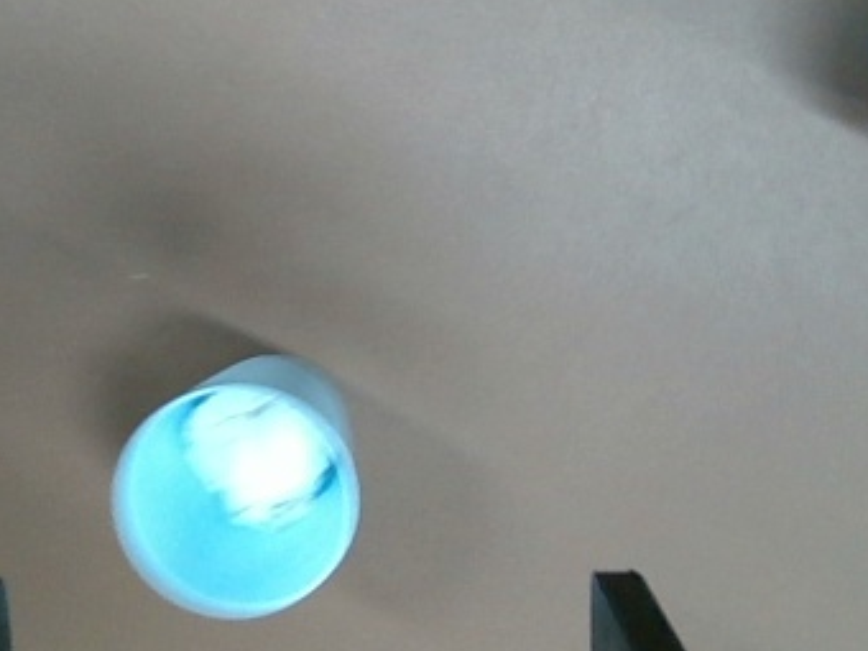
Q1. how far r the fingers from the paler blue cup at (236, 483)
A1. roughly 21.3 centimetres

